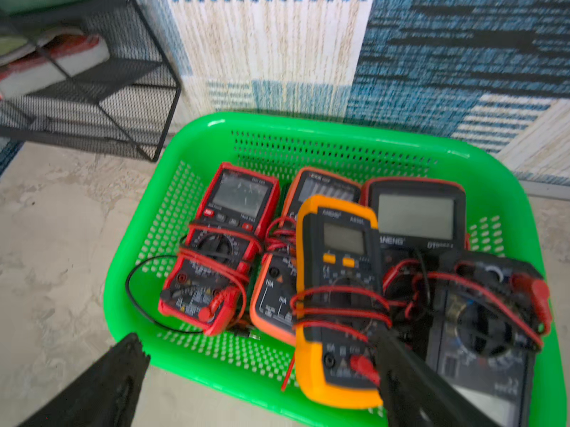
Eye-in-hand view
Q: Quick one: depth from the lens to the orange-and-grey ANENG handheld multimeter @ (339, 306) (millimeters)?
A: 173 millimeters
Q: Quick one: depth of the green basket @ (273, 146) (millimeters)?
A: 319 millimeters
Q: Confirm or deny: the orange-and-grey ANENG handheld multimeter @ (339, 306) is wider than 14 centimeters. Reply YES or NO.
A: NO
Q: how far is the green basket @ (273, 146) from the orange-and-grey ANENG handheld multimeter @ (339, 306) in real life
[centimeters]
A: 20.9 centimeters
